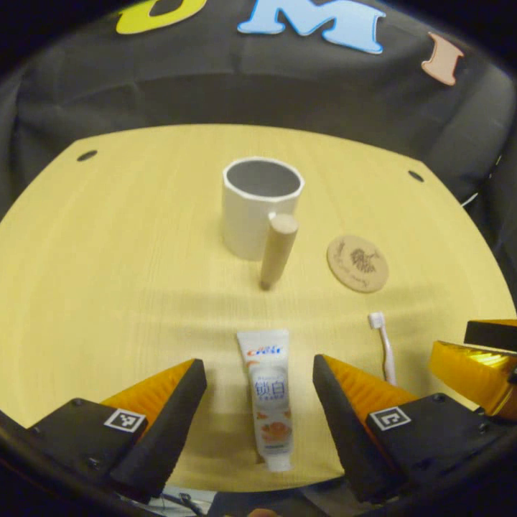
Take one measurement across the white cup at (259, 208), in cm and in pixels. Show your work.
True size ≈ 6.7 cm
Opposite edges: (222, 208), (294, 208)
Size in pixels = 294 - 222 = 72 px
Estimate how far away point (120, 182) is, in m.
0.328
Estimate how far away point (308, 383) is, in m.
0.191
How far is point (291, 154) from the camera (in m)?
0.439
